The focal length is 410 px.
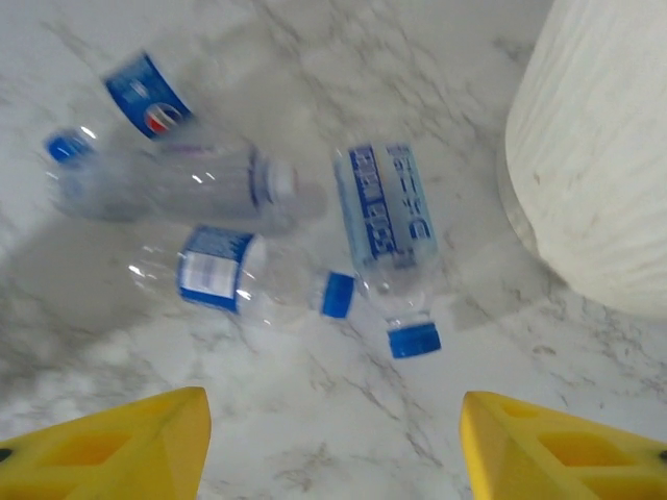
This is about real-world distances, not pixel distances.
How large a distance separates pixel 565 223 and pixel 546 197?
19 mm

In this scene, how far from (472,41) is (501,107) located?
70 millimetres

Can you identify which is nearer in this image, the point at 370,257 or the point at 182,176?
the point at 370,257

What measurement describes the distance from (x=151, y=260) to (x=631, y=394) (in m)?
0.361

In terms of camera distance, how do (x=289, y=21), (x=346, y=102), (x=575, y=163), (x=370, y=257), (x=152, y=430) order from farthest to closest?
(x=289, y=21) → (x=346, y=102) → (x=370, y=257) → (x=575, y=163) → (x=152, y=430)

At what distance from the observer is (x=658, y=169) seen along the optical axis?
15.1cm

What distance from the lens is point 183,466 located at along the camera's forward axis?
0.080 metres

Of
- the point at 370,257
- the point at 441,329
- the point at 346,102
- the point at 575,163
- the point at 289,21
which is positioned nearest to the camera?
the point at 575,163

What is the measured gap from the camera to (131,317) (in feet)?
1.045

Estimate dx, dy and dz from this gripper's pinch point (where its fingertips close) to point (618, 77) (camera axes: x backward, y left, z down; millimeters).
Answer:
(-56, -104, -100)

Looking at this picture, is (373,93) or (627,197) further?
(373,93)

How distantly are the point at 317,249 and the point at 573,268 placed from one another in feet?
0.582

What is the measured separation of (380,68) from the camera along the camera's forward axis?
14.05 inches

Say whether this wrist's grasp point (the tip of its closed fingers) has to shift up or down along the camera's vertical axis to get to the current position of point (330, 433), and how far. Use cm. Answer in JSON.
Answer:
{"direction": "down", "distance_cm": 8.9}

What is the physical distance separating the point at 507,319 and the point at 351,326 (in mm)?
111

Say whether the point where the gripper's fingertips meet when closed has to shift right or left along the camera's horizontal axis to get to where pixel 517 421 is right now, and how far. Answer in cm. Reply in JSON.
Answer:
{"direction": "right", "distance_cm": 3.3}

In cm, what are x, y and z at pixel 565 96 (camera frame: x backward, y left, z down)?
(-18.9, -10.8, -7.3)

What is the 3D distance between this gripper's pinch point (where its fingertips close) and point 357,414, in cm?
20.7

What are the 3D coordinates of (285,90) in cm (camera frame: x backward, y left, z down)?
(-36.0, 4.2, -14.4)

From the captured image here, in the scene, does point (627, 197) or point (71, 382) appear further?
point (71, 382)

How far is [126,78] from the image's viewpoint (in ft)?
1.012

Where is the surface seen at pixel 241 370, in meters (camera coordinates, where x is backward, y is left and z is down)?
(-0.300, 0.067, 0.086)

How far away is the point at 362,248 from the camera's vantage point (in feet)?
0.853

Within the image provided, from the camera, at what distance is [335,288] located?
0.273m

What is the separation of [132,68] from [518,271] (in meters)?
0.328

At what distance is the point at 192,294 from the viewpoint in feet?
0.878

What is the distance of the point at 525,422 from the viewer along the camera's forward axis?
74 millimetres
